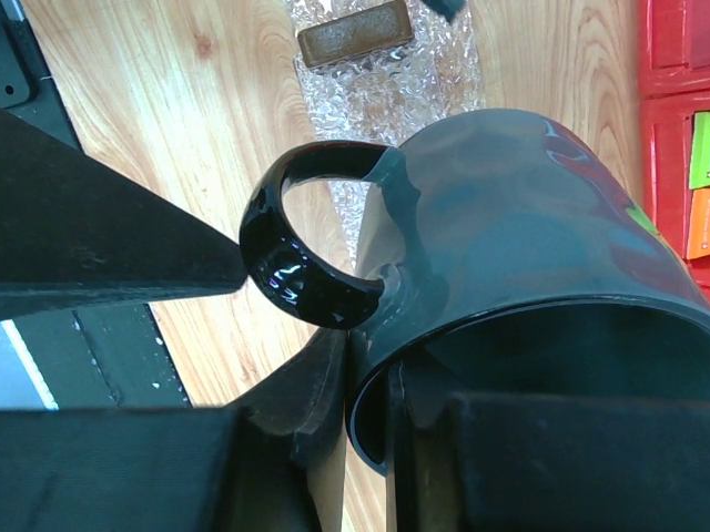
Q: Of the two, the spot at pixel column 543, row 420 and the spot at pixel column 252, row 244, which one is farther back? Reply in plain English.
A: Looks like the spot at pixel column 252, row 244.
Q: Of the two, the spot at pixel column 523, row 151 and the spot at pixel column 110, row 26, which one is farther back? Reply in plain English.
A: Looks like the spot at pixel column 110, row 26.
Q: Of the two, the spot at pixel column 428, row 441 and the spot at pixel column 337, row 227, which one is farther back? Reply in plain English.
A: Looks like the spot at pixel column 337, row 227.
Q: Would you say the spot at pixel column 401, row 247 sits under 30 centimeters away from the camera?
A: yes
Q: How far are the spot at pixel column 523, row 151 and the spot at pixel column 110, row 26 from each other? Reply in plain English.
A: Around 33.1 centimeters.
